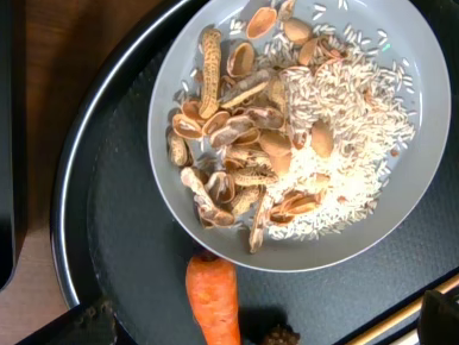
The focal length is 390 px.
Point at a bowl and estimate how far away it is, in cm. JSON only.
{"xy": [381, 13], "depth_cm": 22.2}
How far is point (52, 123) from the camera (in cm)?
22.0
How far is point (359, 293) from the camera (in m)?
0.303
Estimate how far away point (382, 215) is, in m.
0.270
